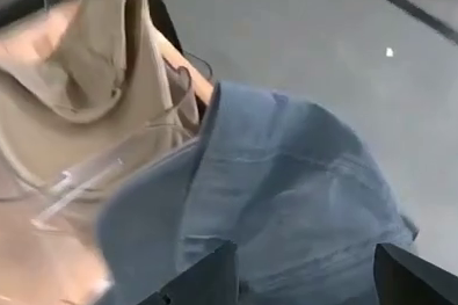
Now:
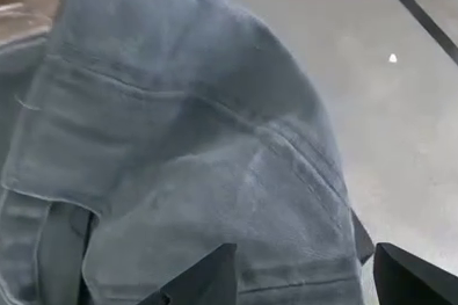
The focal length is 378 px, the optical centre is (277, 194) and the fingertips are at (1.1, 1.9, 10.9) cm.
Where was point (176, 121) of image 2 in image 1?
[272, 170]
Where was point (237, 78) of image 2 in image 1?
[304, 137]
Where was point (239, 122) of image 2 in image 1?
[312, 163]
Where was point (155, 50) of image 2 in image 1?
[259, 136]
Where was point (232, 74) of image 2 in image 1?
[301, 136]
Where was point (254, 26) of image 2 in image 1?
[308, 104]
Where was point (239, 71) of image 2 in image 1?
[305, 133]
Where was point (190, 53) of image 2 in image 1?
[278, 132]
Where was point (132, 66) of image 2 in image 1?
[249, 149]
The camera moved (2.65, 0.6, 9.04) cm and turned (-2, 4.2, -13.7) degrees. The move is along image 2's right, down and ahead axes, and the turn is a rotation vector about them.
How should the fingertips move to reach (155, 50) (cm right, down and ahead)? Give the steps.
In image 1: (259, 136)
Lens distortion: small
Corrected for the turn = (259, 136) rotated by (2, -4.2, 13.7) degrees = (247, 116)
Shift in x = 247 − 155 = 92 px
Pixels from centre = 247 − 277 = -30 px
Depth = (focal length × move right − pixels from centre × move ahead) ÷ shift = (378 × 2.65 − (-30) × 9.04) ÷ 92 = (1001.7 − (-271.2)) ÷ 92 = 1272.9 ÷ 92 = 13.8 cm
Right of the camera = (x − centre x) × depth ÷ focal length = (155 − 277) × 13.8 ÷ 378 = -4.5 cm
Down from the camera = (y − centre y) × depth ÷ focal length = (50 − 194) × 13.8 ÷ 378 = -5.3 cm
From the fingertips = (right, down, depth) − fingertips = (-4.5, -5.3, 13.8) − (1.1, 1.9, 10.9) = (-5.6, -7.2, 2.9) cm
Would closing now pinch that exact spot? no
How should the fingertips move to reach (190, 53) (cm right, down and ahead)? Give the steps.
In image 1: (278, 132)
Lens distortion: small
Corrected for the turn = (278, 132) rotated by (2, -4.2, 13.7) degrees = (267, 117)
Shift in x = 267 − 190 = 77 px
Pixels from centre = 267 − 277 = -10 px
Depth = (focal length × move right − pixels from centre × move ahead) ÷ shift = (378 × 2.65 − (-10) × 9.04) ÷ 77 = (1001.7 − (-90.4)) ÷ 77 = 1092.1 ÷ 77 = 14.2 cm
Right of the camera = (x − centre x) × depth ÷ focal length = (190 − 277) × 14.2 ÷ 378 = -3.3 cm
Down from the camera = (y − centre y) × depth ÷ focal length = (53 − 194) × 14.2 ÷ 378 = -5.3 cm
From the fingertips = (right, down, depth) − fingertips = (-3.3, -5.3, 14.2) − (1.1, 1.9, 10.9) = (-4.4, -7.2, 3.3) cm
Would closing now pinch that exact spot? no
